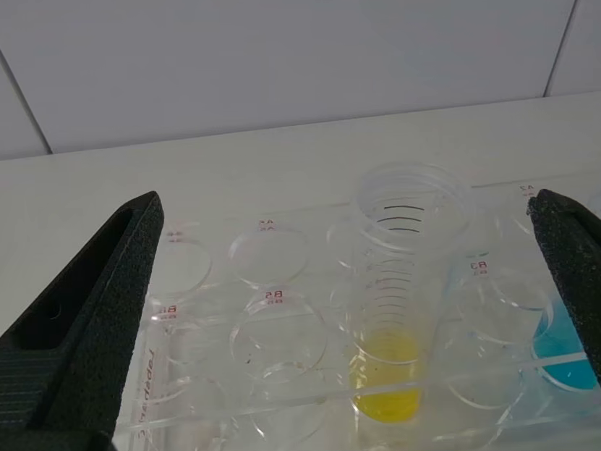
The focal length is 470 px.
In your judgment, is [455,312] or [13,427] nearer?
[13,427]

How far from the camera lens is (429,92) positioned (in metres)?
0.381

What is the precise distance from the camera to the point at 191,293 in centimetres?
26.0

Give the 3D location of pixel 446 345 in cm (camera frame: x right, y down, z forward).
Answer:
(7.2, 5.9, 22.9)

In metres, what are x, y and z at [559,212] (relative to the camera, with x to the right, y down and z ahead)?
(0.061, -0.003, 0.108)

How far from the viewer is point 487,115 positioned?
1.238 ft

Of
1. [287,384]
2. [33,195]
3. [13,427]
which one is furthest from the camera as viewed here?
[33,195]

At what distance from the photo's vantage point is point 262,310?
250 mm

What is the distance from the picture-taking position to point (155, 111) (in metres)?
0.356

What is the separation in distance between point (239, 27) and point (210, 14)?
2.1 cm

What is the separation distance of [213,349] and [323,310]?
6.0cm

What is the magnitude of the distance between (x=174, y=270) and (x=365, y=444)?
143 mm

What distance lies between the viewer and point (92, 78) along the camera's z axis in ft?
1.083

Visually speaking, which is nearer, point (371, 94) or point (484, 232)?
point (484, 232)

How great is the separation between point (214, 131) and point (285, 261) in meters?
0.150

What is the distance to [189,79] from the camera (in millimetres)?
341

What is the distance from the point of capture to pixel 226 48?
33.0 cm

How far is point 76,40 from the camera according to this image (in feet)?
1.018

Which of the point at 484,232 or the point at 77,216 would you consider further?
the point at 77,216

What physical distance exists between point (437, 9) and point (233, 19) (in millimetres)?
146

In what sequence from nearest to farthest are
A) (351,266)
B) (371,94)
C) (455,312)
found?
(455,312) → (351,266) → (371,94)

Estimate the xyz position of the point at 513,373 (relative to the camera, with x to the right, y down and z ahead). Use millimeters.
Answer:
(100, 69, 217)

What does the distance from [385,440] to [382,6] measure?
0.277 m
